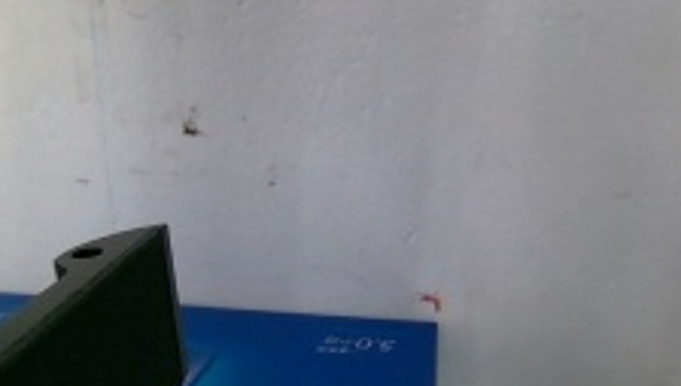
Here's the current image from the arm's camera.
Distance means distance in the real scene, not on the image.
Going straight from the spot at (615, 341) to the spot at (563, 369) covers 2.8cm.
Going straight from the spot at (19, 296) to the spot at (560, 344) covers 25.9cm.
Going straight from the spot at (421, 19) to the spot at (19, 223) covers 20.8cm.
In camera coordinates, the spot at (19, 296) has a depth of 33.3cm.
